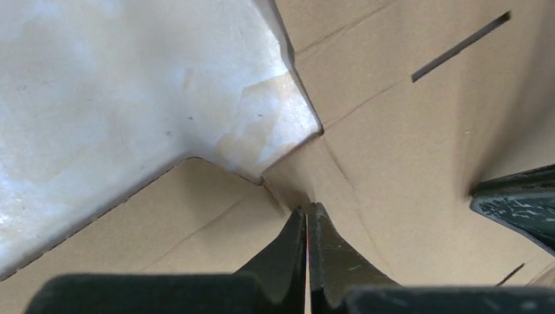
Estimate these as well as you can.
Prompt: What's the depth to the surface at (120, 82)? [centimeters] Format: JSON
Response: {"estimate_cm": 11.4}

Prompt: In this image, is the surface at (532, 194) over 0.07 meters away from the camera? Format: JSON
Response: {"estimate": true}

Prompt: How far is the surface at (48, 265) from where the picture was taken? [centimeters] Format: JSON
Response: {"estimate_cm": 13.0}

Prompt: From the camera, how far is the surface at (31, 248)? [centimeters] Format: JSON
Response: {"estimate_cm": 12.6}

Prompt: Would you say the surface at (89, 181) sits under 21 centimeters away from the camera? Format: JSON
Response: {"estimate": true}

